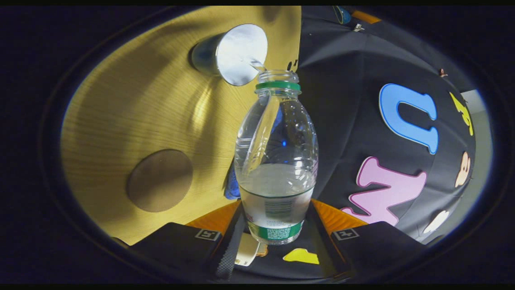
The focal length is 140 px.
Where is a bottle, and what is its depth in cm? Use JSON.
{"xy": [276, 147], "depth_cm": 9.0}
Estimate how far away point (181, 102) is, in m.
0.10
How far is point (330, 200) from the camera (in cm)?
39.5
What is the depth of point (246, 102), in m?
0.25
